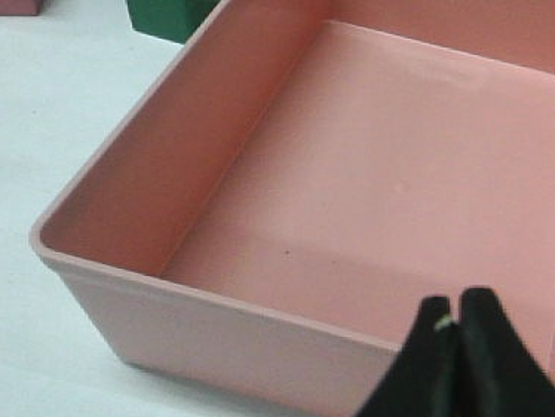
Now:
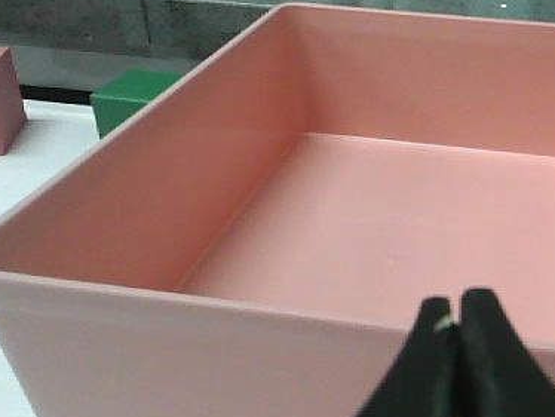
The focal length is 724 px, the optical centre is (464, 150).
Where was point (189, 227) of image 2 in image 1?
[219, 141]
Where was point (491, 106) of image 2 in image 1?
[510, 23]
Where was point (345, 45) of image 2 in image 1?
out of view
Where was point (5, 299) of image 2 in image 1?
[76, 268]
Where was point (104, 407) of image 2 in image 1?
[157, 340]
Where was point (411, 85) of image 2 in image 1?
out of view
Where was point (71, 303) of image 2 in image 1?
[133, 282]
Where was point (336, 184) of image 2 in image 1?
[353, 90]
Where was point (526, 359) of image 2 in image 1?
on the gripper
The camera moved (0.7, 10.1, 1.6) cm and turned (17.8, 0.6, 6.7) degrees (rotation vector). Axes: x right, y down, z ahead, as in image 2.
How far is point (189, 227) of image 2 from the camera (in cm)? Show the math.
In image 1: (219, 141)
Lens distortion: small
Corrected for the turn = (219, 141) rotated by (-17.8, -0.6, -6.7) degrees = (212, 404)
Parallax in y = 404 − 227 = 177 px
Pixels from centre = 404 − 150 = 254 px
Depth = (focal length × move down − pixels from centre × move ahead) ÷ parallax = (724 × 10.1 − 254 × 1.6) ÷ 177 = (7312.4 − 406.4) ÷ 177 = 6906 ÷ 177 = 39.0 cm
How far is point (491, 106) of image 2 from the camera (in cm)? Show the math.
In image 1: (510, 23)
Lens distortion: small
Corrected for the turn = (510, 23) rotated by (-17.8, -0.6, -6.7) degrees = (500, 245)
Parallax in y = 245 − 106 = 139 px
Pixels from centre = 245 − 150 = 95 px
Depth = (focal length × move down − pixels from centre × move ahead) ÷ parallax = (724 × 10.1 − 95 × 1.6) ÷ 139 = (7312.4 − 152) ÷ 139 = 7160.4 ÷ 139 = 51.5 cm
